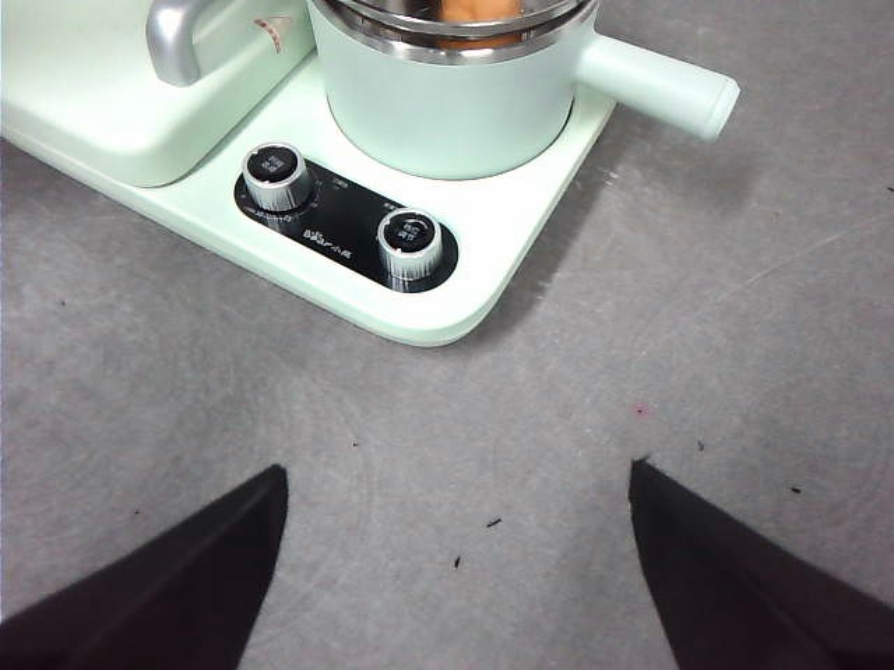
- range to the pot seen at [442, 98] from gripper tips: 239 millimeters
